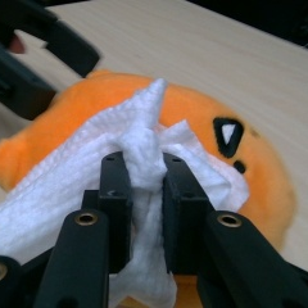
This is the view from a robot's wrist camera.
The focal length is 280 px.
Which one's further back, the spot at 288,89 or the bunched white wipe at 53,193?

The farther one is the spot at 288,89.

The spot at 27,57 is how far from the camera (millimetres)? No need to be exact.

Maybe 337 millimetres.

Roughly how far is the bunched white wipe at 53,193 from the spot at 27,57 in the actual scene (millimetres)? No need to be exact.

I get 306 millimetres.

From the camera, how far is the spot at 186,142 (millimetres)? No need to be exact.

That's 122 millimetres.

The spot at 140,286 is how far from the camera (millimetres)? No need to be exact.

83 millimetres or so.

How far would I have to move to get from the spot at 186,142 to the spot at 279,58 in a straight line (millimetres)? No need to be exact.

~381 millimetres

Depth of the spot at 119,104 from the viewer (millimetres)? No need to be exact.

About 120 millimetres from the camera.

